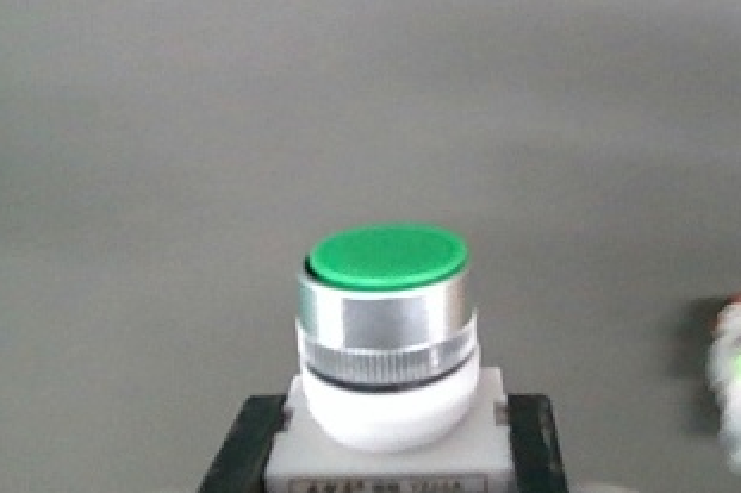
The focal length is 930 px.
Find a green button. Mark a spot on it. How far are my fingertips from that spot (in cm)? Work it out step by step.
Where the fingertips would meet: pixel (399, 487), depth ≈ 16.4 cm
Green button: pixel (384, 258), depth ≈ 14.5 cm
Forward = object depth − fingertip depth = 14.5 − 16.4 = -1.9 cm
Right of the fingertips ≈ -0.1 cm
Down from the fingertips ≈ -4.3 cm
Distance = √(forward² + right² + down²) = √((-1.9)² + (-0.1)² + (-4.3)²) = 4.7 cm
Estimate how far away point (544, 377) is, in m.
0.373
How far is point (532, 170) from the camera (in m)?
0.345
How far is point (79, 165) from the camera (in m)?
0.347
